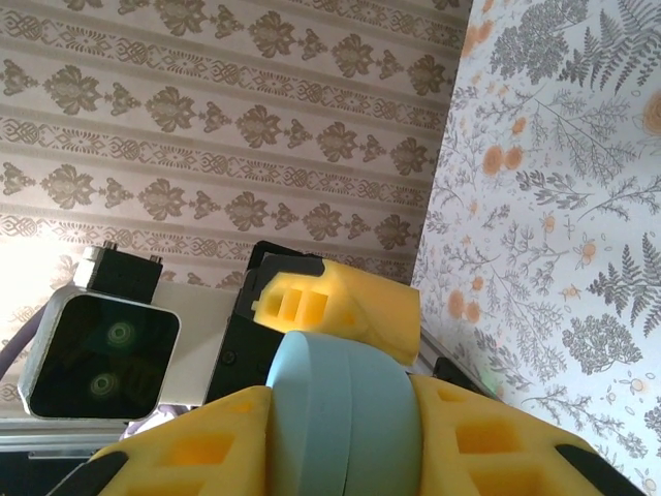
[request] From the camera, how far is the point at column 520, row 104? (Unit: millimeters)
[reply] 490 mm
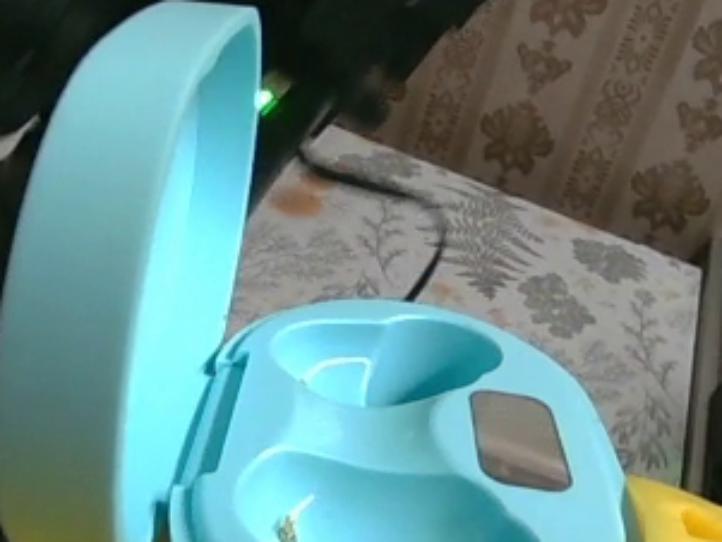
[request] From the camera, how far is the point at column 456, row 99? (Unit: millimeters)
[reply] 823 mm
